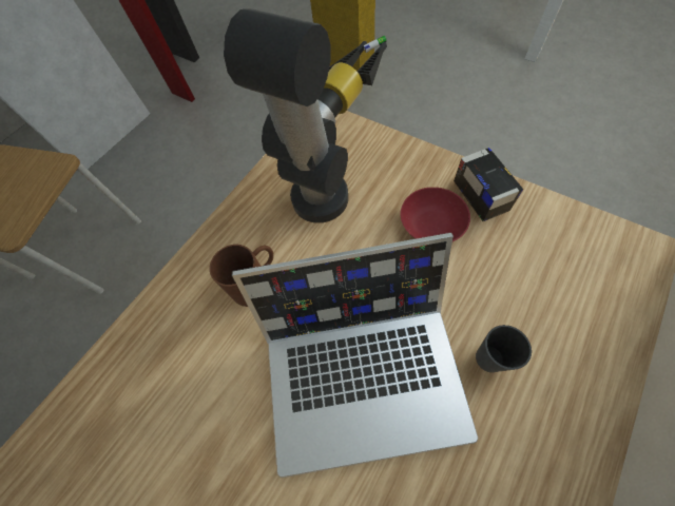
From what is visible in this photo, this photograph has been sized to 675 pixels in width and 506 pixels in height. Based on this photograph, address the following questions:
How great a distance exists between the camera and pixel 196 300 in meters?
0.743

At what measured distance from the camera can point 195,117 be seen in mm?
2128

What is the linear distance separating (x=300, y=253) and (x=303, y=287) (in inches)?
8.32

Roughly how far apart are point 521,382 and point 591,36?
2.521 metres

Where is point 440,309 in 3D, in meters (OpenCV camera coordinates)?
(0.193, 0.106, 0.672)

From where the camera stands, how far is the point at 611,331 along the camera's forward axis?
65.3cm

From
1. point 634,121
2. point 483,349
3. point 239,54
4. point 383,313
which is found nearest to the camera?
point 239,54

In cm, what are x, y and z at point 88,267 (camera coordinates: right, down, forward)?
(-119.4, 6.8, 171.2)

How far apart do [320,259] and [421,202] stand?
0.357m

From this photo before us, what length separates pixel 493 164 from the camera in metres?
0.746

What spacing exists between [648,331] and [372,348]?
49.9cm

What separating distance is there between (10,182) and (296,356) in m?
1.452

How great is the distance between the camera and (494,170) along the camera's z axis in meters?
0.739

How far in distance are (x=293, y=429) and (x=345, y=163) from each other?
0.508 metres

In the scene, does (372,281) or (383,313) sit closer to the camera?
(372,281)

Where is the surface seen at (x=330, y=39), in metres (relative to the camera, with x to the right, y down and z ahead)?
(-0.040, -1.241, 2.078)

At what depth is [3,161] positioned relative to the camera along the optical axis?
56.16 inches

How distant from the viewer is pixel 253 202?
33.32 inches

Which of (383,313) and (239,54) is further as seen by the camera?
(383,313)

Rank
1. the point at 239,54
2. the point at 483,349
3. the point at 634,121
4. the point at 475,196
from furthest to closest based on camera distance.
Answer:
1. the point at 634,121
2. the point at 475,196
3. the point at 483,349
4. the point at 239,54

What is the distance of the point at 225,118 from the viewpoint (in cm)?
210.5

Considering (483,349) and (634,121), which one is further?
(634,121)

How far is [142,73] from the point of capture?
2.359 metres
